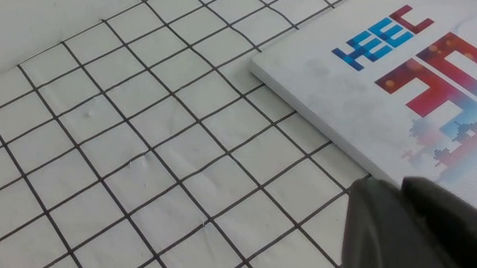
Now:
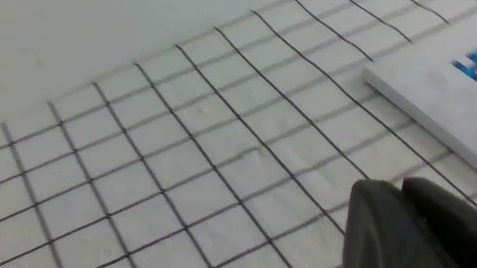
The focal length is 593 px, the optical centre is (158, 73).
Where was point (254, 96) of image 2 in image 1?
[142, 94]
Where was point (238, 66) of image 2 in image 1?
[127, 62]
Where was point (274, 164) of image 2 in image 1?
[161, 169]
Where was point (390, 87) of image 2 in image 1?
[275, 79]
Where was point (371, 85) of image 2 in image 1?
[256, 76]
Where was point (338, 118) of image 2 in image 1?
[224, 114]
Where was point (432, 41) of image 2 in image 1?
[315, 27]
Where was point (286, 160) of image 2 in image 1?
[173, 164]
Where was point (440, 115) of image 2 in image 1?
[321, 108]
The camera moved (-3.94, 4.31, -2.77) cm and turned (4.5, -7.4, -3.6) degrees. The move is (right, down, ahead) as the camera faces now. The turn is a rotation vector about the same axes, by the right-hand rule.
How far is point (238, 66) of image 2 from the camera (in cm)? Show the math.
Same point in image 1: (127, 62)
Lens distortion: small
Corrected for the turn = (127, 62) rotated by (-4.5, 7.4, 3.6) degrees = (203, 109)
Parallax in y = 109 − 66 = 43 px
Pixels from centre = 109 − 73 = 36 px
Depth = (focal length × move down − pixels from centre × move ahead) / parallax = (593 × 4.31 − 36 × (-2.77)) / 43 = (2555.83 − (-99.72)) / 43 = 2655.55 / 43 = 61.8 cm
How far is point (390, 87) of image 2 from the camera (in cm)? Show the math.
Same point in image 1: (275, 79)
Lens distortion: small
Corrected for the turn = (275, 79) rotated by (-4.5, 7.4, 3.6) degrees = (356, 137)
Parallax in y = 137 − 87 = 50 px
Pixels from centre = 137 − 73 = 64 px
Depth = (focal length × move down − pixels from centre × move ahead) / parallax = (593 × 4.31 − 64 × (-2.77)) / 50 = (2555.83 − (-177.28)) / 50 = 2733.11 / 50 = 54.7 cm
